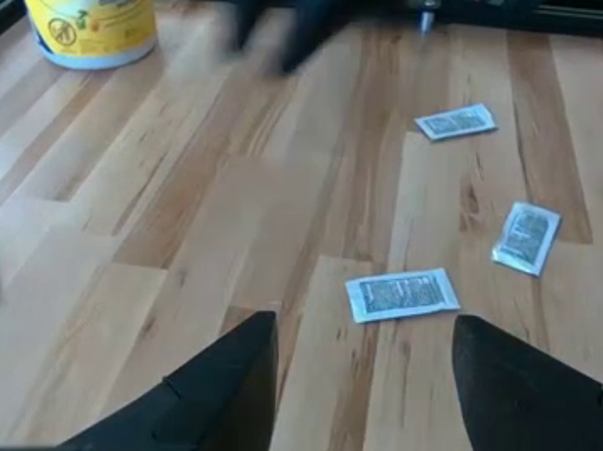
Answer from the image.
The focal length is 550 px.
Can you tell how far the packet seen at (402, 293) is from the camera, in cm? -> About 32.5 centimeters.
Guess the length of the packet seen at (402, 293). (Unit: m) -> It's about 0.062 meters long.
